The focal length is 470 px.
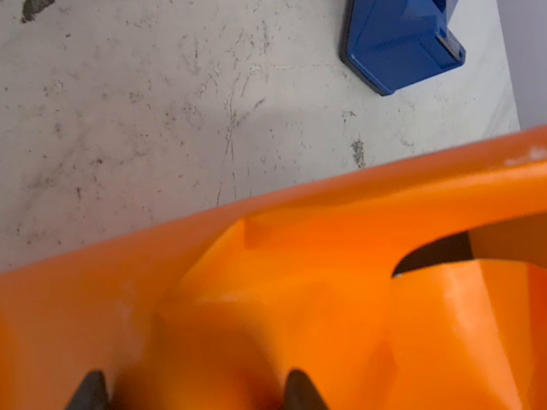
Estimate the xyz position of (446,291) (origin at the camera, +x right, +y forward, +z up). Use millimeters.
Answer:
(42, 132, -19)

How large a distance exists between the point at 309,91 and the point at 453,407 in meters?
0.221

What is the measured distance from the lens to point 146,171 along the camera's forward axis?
22.4 centimetres

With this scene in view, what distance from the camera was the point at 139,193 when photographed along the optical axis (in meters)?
0.221

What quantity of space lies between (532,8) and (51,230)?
24.94 inches

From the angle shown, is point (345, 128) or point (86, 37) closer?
point (86, 37)

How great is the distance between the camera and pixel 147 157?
225mm

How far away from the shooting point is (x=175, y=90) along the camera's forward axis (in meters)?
0.238

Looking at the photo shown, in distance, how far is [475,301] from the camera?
5.37 inches

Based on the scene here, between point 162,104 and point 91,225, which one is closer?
point 91,225

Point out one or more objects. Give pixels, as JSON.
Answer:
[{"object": "paper", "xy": [338, 299]}]

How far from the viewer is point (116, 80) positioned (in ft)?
0.696

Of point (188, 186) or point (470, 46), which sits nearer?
point (188, 186)

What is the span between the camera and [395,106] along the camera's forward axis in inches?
15.80

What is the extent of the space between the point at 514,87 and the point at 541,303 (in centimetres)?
57.1

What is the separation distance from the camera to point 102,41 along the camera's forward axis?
206 mm

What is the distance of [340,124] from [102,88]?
0.187 meters

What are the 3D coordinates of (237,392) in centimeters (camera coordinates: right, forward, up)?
(-0.7, 9.0, -3.1)
